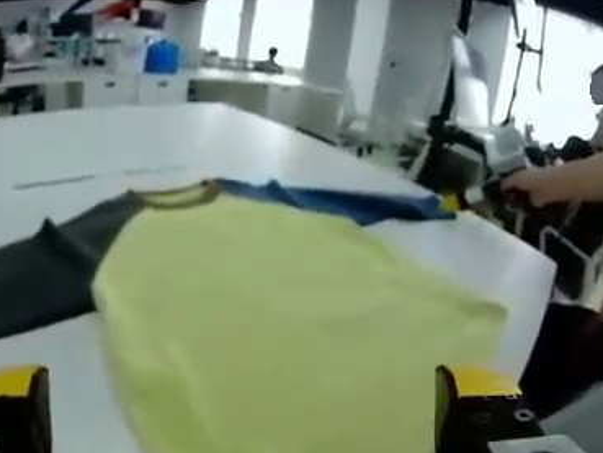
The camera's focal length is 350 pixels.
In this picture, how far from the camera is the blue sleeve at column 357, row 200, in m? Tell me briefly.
0.54 m from the camera.
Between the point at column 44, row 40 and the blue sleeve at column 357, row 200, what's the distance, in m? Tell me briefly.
Close to 6.23 m.
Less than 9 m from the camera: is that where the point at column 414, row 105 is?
yes
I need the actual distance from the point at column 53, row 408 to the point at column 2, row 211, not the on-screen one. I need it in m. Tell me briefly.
That's roughly 0.30 m.
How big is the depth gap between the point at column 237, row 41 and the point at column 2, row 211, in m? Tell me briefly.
The point at column 237, row 41 is farther by 4.94 m.
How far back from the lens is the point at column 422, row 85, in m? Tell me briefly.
Maybe 4.15 m.
